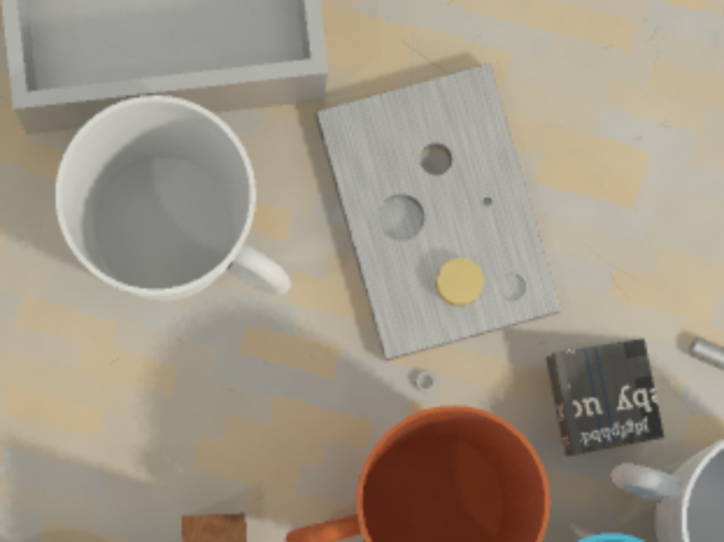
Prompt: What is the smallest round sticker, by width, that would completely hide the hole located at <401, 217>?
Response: ~24 millimetres

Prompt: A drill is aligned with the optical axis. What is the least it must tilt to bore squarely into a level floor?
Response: ~8 degrees

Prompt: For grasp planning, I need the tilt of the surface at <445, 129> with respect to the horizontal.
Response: ~0 degrees

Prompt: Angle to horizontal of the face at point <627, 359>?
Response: ~30 degrees

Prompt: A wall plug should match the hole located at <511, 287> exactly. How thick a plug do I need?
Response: ~15 millimetres

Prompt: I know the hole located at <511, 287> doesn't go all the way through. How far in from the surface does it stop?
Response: ~4 millimetres

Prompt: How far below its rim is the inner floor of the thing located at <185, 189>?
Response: ~105 millimetres

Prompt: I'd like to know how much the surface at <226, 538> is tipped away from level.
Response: ~72 degrees

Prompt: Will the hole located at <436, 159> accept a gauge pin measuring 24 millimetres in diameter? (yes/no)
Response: No

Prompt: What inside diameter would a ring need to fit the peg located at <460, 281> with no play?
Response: ~23 millimetres

